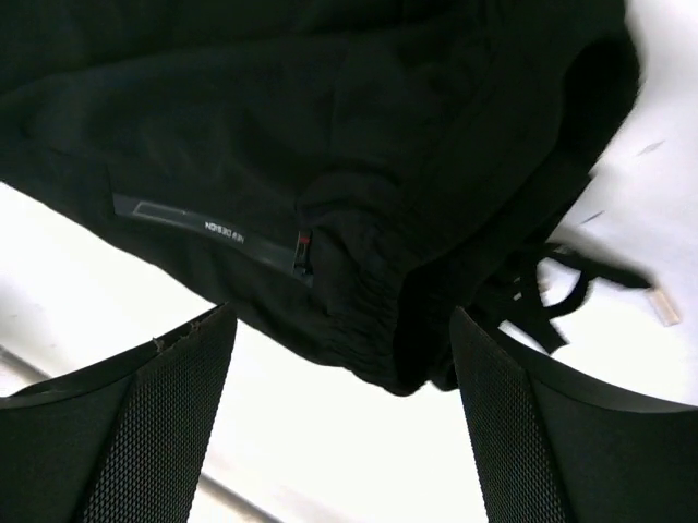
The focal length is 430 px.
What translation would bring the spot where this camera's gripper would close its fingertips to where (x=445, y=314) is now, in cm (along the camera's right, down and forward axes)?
(4.7, 0.7, 5.2)

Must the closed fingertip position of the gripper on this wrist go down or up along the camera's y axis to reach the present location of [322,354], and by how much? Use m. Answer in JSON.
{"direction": "down", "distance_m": 0.036}

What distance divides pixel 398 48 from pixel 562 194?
0.098 metres

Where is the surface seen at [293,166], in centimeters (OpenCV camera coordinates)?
(-3.6, -5.1, 23.5)

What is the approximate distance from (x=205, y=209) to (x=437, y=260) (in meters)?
0.156

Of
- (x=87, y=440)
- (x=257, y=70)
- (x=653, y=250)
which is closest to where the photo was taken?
(x=87, y=440)

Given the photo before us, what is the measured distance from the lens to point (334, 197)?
0.730ft

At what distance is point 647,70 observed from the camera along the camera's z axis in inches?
6.67

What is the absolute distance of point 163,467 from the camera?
0.312 feet

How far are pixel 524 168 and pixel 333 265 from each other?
10.3 centimetres

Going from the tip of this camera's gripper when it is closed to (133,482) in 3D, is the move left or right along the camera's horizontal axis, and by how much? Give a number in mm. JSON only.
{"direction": "left", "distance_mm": 38}

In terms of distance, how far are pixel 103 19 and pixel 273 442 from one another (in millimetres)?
310

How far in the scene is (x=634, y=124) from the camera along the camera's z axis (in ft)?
0.583

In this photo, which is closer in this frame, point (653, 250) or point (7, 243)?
point (653, 250)

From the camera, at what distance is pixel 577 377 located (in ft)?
0.280

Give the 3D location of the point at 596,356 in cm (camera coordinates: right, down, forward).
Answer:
(12.3, 5.1, 21.9)

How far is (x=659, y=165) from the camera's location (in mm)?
180

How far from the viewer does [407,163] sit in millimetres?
207

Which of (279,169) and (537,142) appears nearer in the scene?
(537,142)

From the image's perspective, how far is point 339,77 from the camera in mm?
208

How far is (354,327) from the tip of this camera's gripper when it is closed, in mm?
59

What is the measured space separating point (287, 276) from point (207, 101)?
0.109 meters

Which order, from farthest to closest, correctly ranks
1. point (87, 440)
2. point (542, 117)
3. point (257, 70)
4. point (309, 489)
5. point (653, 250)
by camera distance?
point (309, 489) → point (257, 70) → point (653, 250) → point (542, 117) → point (87, 440)

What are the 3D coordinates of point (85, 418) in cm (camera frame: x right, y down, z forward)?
(-4.4, 2.6, 6.8)

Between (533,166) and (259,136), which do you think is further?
(259,136)

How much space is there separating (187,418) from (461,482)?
0.233m

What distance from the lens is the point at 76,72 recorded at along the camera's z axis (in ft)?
0.868
